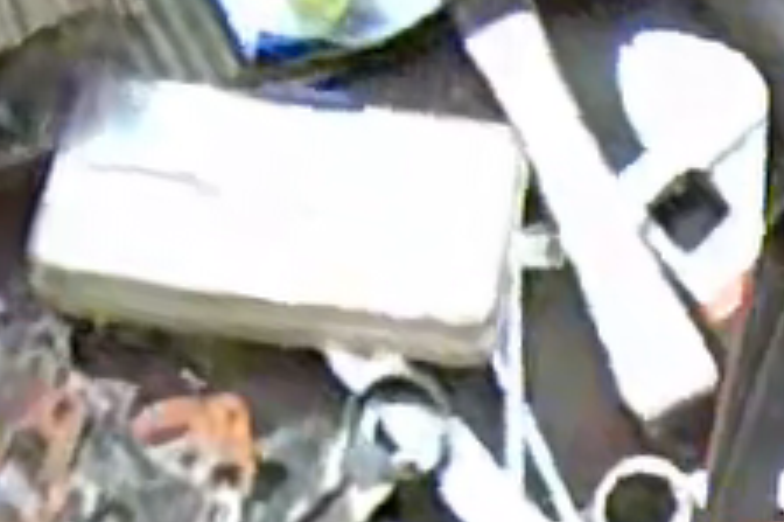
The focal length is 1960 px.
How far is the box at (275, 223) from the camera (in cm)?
53.1
